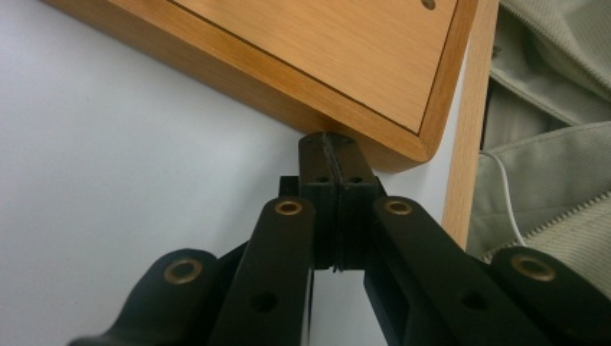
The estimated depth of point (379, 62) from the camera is 11 centimeters.
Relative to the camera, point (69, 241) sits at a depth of 9 centimeters.
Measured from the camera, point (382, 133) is 10 centimeters away.
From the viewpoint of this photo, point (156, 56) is 10 centimeters away.
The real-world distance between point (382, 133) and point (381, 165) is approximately 1 centimeter.
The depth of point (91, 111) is 10 centimeters.
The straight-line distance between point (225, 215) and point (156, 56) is 6 centimeters.
